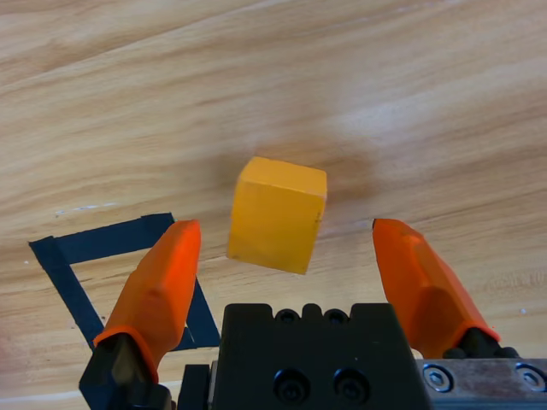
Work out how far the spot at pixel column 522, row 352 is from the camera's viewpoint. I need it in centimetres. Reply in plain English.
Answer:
The camera is 20.7 centimeters from the spot at pixel column 522, row 352.
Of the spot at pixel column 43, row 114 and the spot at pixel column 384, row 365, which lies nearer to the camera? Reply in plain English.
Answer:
The spot at pixel column 384, row 365 is closer.
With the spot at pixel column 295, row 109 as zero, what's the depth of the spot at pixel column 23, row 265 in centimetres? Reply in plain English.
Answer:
Roughly 5.7 centimeters.
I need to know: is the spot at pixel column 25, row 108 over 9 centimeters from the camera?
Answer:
Yes
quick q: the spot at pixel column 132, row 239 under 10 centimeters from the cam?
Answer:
No
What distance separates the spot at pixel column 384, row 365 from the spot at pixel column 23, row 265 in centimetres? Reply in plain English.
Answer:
I get 24.4 centimeters.
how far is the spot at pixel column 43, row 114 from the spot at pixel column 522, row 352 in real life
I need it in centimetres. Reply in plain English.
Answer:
Approximately 31.4 centimeters.
